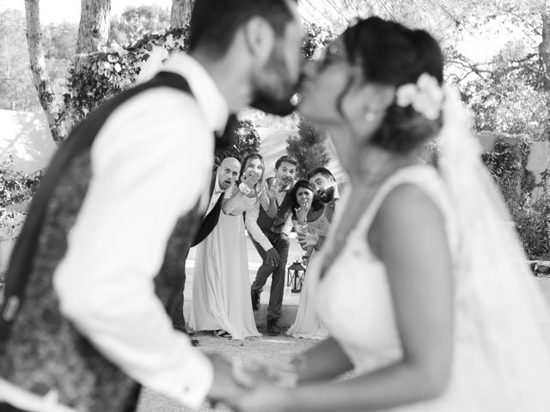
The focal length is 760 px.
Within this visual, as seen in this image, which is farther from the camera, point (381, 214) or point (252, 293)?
point (252, 293)

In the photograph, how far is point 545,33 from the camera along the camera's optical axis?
60.7ft

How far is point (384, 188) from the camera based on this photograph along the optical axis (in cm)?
174

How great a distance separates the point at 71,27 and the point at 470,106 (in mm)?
28041

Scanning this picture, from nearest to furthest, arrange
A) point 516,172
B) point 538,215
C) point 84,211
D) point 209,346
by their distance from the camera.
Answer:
point 84,211 < point 209,346 < point 538,215 < point 516,172

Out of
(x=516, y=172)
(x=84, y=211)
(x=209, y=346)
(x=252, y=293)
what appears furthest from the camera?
(x=516, y=172)

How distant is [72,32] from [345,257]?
4492cm

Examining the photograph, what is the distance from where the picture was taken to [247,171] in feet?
29.6

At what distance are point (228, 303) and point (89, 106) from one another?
281 centimetres

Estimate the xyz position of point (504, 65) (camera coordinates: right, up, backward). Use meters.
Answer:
(6.04, 3.71, -20.06)

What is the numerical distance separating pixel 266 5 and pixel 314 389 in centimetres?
87

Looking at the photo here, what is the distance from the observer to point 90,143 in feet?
5.10

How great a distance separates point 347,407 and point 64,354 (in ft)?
1.94

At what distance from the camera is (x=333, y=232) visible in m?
2.10

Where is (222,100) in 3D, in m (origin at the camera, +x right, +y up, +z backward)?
(-0.12, 0.25, -1.78)

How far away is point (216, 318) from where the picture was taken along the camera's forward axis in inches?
347

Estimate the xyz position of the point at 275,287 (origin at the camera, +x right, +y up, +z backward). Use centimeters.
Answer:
(1, -98, -912)

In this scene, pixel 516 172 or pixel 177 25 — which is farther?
pixel 516 172

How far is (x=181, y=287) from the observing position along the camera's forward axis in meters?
7.98

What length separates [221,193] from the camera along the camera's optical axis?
859cm

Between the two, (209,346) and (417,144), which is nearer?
(417,144)

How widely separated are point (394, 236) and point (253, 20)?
0.59 m

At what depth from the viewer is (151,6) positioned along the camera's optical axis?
151 feet
